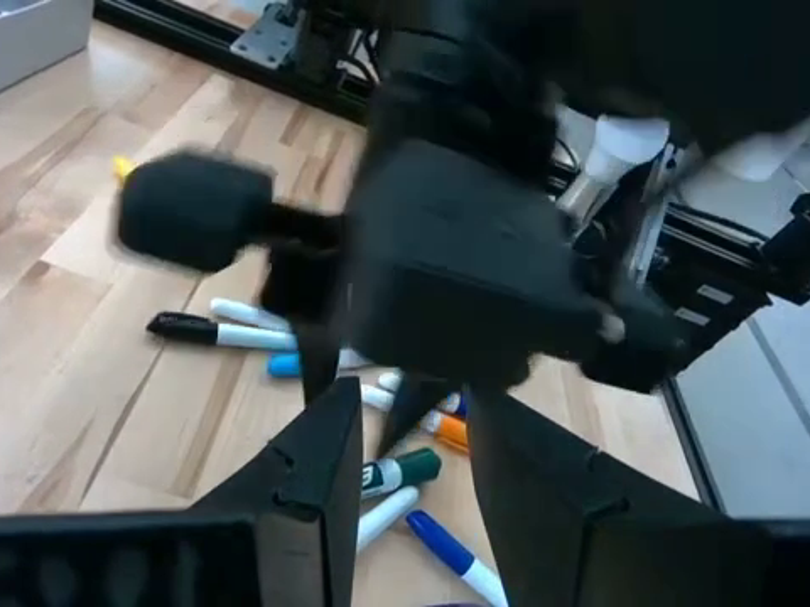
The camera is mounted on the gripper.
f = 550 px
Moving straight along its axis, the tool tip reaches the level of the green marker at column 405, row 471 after 14 centimeters.
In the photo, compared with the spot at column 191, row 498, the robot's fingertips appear higher.
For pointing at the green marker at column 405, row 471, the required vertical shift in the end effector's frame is down.
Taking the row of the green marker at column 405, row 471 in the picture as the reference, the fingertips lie above it.
